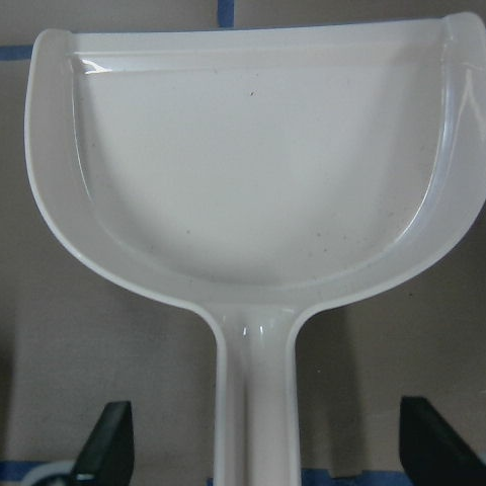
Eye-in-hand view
how far left-right is the dustpan handle at pixel [251, 405] relative to the hand
Give it in inches. Tell me briefly. About 0.1 inches left, I think.
How much more forward travel do the fingers need to be level with the dustpan handle at pixel [251, 405]? Give it in inches. Tell me briefly. About 1.3 inches along the axis.
